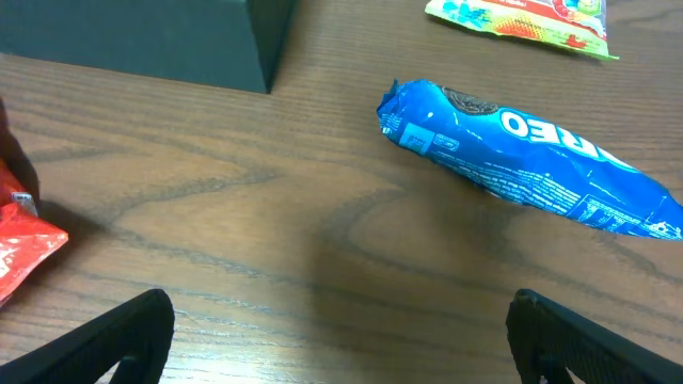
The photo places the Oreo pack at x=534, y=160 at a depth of 7.5 in.
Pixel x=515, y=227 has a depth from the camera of 8.5 in.
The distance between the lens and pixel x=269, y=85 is 9.7 in.
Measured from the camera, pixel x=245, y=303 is 7.6 in away.
